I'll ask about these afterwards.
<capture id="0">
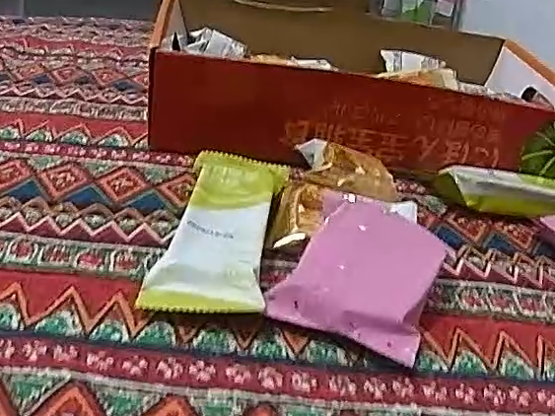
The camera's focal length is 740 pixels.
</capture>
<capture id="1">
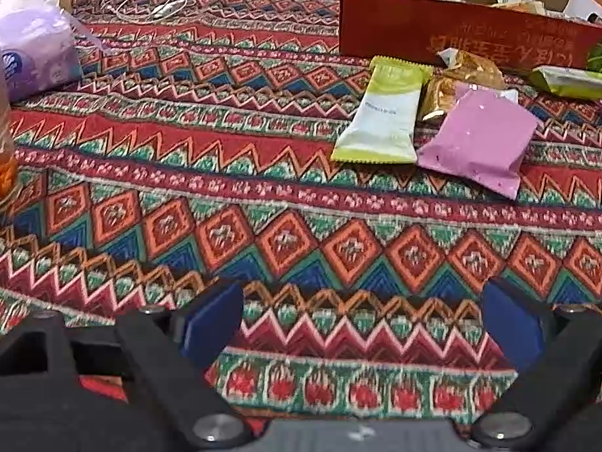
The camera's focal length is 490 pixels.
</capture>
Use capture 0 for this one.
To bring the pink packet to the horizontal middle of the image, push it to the left.
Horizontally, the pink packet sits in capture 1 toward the right.
